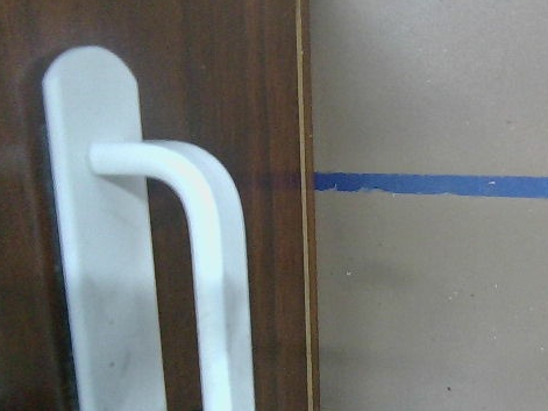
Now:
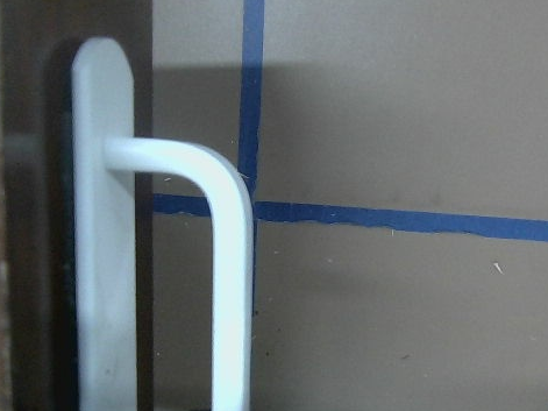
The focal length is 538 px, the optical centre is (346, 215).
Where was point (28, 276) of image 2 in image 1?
on the gripper
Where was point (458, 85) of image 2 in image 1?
out of view
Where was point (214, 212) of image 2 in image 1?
moved
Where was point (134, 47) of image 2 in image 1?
moved
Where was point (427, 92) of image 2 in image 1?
out of view
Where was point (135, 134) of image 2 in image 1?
moved
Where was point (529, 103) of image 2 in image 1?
out of view
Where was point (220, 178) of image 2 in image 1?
moved
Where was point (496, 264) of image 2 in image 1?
out of view
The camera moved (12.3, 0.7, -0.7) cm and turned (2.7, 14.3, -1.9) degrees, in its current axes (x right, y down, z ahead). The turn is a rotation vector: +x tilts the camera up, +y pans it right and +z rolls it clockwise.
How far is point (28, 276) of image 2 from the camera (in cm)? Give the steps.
Match in image 1: it moves with the camera, so can't triangulate
Estimated depth ≈ 11.2 cm
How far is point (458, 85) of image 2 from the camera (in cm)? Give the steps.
Match in image 1: out of view, so can't triangulate
Estimated depth ≈ 25.0 cm
